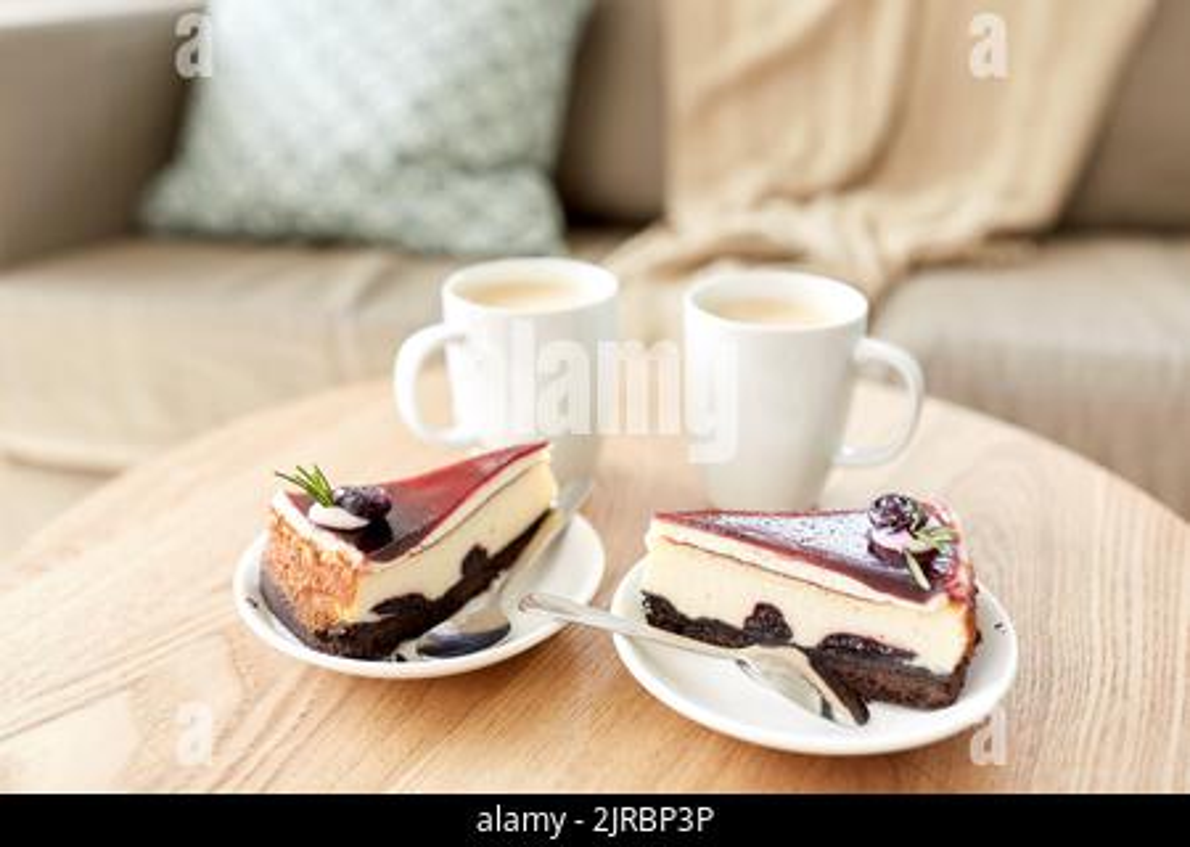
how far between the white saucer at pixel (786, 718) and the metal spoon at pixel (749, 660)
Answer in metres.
0.036
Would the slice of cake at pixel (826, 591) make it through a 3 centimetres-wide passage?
no
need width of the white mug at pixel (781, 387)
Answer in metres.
0.107
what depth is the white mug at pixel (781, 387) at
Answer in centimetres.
85.5
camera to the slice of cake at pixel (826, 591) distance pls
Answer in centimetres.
74.7
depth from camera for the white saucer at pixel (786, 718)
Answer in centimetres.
72.1
